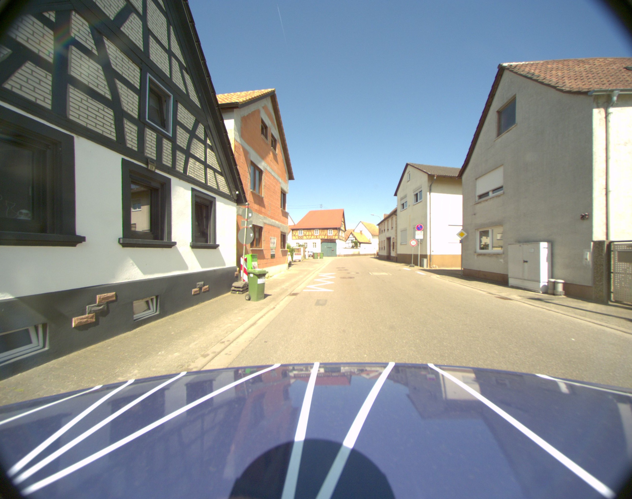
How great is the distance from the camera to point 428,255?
18842 mm

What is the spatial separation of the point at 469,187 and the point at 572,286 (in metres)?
7.38

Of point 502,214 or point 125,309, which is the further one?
point 502,214

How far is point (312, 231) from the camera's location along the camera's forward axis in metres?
49.9

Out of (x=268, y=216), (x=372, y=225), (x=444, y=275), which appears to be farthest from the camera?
(x=372, y=225)

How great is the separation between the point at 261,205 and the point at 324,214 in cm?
4126

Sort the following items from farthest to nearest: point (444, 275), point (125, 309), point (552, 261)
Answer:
point (444, 275) → point (552, 261) → point (125, 309)

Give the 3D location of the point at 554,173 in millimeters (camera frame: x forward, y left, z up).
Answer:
(7400, -7902, 2615)

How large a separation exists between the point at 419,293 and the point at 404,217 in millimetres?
17360

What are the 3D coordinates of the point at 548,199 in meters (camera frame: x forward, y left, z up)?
(7.64, -7.95, 1.81)

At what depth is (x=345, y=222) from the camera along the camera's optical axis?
53821 millimetres

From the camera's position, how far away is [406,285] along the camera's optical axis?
10.1 metres

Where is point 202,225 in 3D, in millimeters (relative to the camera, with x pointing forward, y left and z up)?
(6591, 3393, 774)

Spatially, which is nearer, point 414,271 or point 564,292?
point 564,292

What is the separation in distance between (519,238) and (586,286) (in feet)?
9.56

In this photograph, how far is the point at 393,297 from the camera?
7.67 m

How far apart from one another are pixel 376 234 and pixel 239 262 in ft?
178

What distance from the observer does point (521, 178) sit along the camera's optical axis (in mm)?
8818

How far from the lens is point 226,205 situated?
24.4 feet

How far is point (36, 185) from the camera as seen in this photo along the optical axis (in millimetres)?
2918

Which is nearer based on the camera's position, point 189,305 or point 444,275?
point 189,305

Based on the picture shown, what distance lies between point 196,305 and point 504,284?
12119mm

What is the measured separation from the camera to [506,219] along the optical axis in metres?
9.65
